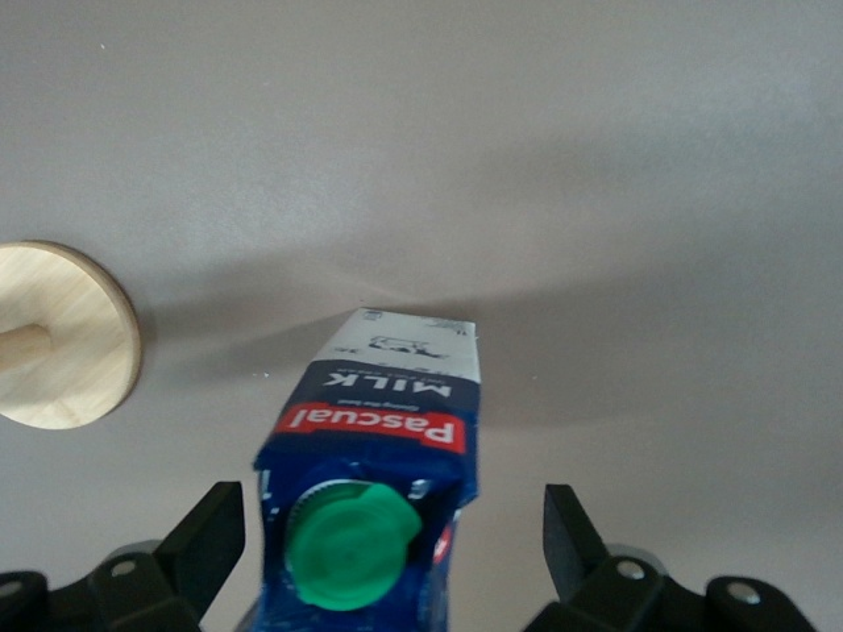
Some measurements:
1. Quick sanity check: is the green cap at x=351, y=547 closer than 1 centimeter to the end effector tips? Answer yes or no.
no
